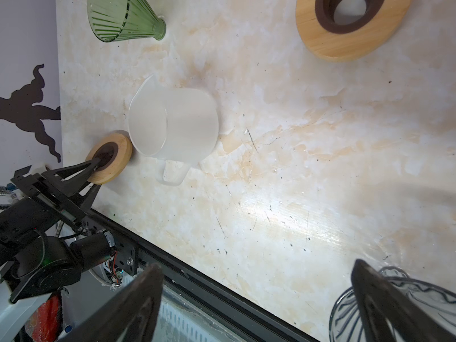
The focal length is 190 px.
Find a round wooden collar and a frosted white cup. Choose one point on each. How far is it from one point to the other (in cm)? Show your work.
Round wooden collar: at (339, 43), depth: about 18.3 cm
Frosted white cup: at (171, 116), depth: about 22.5 cm
Offset in the image plane: about 18.7 cm
Depth offset = 22.5 - 18.3 = 4.2 cm
Distance = sqrt(offset in the image plane^2 + depth offset^2) = sqrt(18.7^2 + 4.2^2) = 19.2 cm
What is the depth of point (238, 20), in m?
0.26
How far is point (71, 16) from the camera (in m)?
0.45
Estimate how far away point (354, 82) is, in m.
0.20
